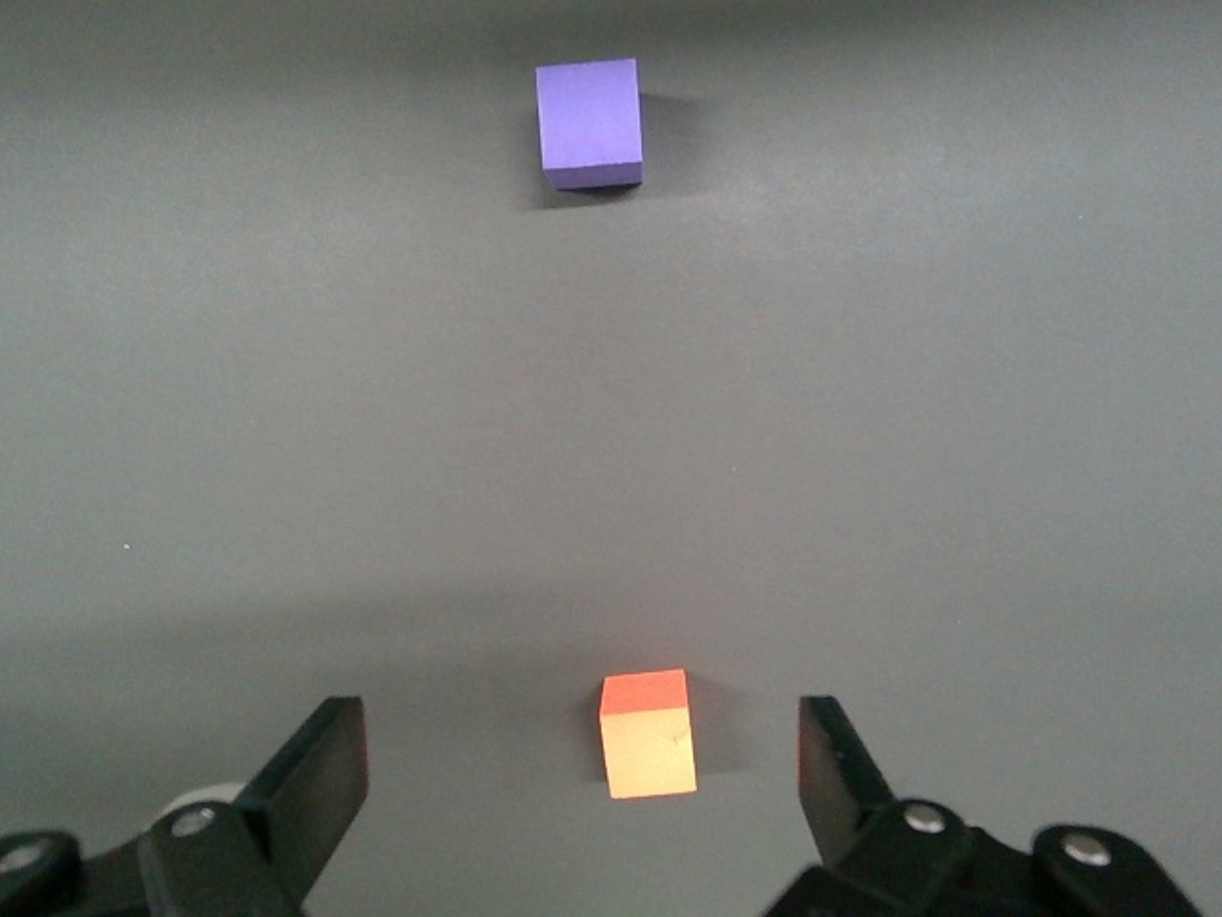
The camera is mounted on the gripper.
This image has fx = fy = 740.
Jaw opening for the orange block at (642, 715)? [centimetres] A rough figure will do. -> 6
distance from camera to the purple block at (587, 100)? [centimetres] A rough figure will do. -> 44
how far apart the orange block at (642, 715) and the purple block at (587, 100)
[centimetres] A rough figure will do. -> 40
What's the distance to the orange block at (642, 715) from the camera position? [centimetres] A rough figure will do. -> 51
